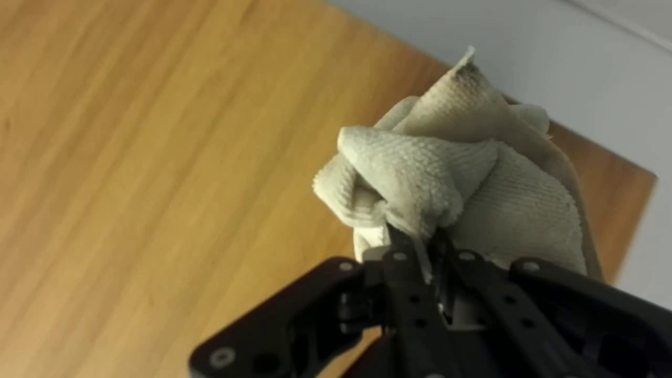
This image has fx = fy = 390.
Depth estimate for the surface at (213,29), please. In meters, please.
Around 0.23 m.

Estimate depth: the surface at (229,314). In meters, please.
It's 0.22 m away.

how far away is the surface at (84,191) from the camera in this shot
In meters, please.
It's about 0.23 m away.

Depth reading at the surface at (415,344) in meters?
I'd say 0.08 m.

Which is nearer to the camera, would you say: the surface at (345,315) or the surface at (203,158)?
the surface at (345,315)

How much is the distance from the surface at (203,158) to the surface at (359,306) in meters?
I get 0.15 m.

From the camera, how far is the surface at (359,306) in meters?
It's about 0.12 m away.

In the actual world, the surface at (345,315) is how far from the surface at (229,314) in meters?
roughly 0.12 m

